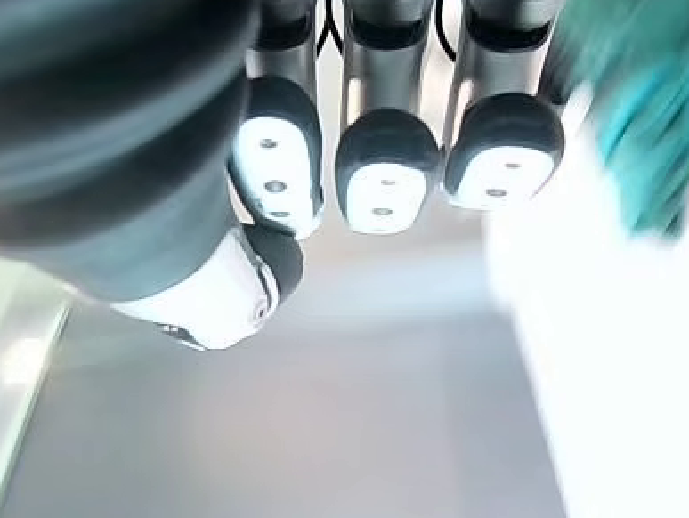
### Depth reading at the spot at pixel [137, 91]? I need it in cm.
About 6.0 centimetres.

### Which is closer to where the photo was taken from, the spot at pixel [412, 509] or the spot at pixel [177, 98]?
The spot at pixel [177, 98].

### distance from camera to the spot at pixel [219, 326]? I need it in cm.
About 14.7 centimetres.

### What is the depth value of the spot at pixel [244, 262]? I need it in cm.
About 13.6 centimetres.

